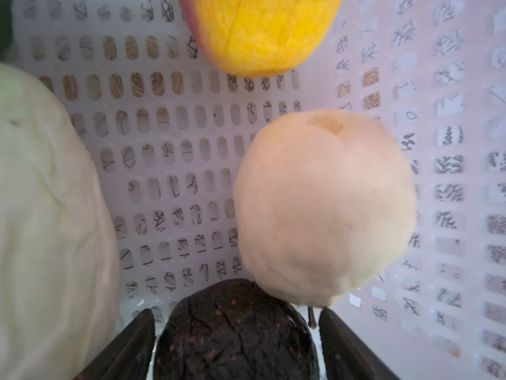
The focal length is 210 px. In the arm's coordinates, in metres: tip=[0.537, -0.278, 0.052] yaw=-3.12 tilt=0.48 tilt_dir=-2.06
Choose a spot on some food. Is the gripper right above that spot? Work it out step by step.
Food: at (31, 255)
Going straight down, the gripper lands at: (236, 322)
Gap right in the picture ≈ -0.063 m
Gap up in the picture ≈ 0.038 m
Picture right, in the arm's axes = (cos(yaw), sin(yaw)) = (cos(-3.12), sin(-3.12)) = (-1.000, -0.022)
Picture up, in the arm's axes = (-sin(yaw), cos(yaw)) = (0.022, -1.000)
Move = gap right × picture right + gap up × picture up = -0.063 × (-1.000, -0.022) + 0.038 × (0.022, -1.000) = (0.064, -0.037) m
New position = tip + move = (0.537, -0.278) + (0.064, -0.037) = (0.601, -0.315) m
Length of the move = √(0.064² + (-0.037)²) = 0.074 m
Lined up (within 0.02 m)? 0.074 ≥ 0.02, so no
